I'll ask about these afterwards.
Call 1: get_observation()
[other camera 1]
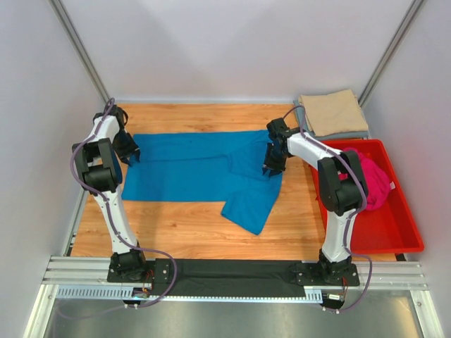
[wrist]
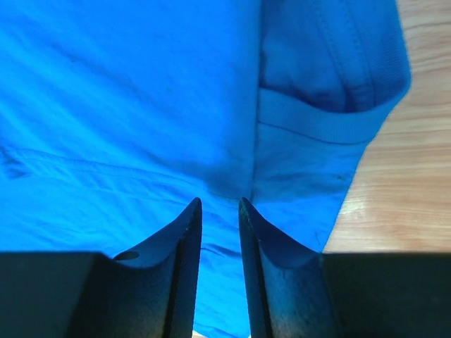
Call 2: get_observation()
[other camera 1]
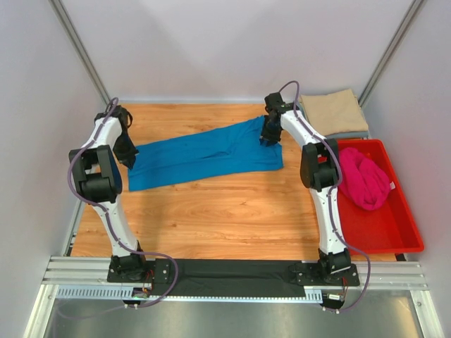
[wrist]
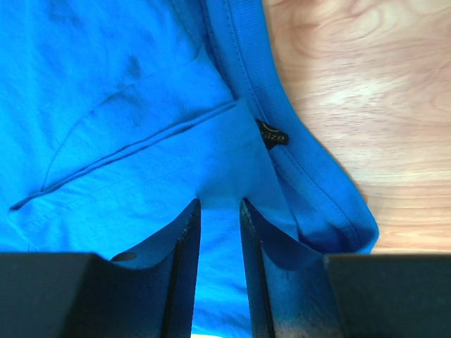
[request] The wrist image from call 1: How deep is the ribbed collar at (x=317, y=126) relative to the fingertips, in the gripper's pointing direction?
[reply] 1.0 cm.
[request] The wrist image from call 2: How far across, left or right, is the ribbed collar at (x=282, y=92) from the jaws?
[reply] 2.6 cm right.
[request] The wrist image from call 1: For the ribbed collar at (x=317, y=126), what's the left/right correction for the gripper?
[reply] 4.3 cm right.
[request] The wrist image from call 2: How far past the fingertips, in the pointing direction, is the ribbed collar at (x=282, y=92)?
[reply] 1.8 cm.
